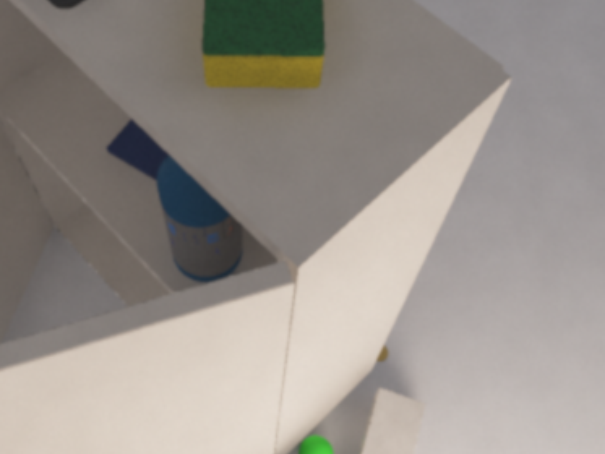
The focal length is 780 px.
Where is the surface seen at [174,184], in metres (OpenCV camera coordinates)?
(-0.100, -0.033, 0.601)

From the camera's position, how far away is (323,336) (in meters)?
0.606

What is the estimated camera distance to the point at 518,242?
45.03 inches

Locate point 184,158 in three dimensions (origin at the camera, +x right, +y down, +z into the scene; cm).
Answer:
(-6.7, -3.9, 43.6)

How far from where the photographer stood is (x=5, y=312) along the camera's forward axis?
102.0 cm

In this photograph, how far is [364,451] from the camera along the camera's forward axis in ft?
3.127

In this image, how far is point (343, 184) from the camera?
0.433 meters

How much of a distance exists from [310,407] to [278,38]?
0.515 metres

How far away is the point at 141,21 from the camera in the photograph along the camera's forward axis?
1.561ft

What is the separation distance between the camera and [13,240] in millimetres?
985

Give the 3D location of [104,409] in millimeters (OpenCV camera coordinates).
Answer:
(-125, 115, 495)

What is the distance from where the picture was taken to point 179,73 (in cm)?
46.0

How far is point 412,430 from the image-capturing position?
0.967m
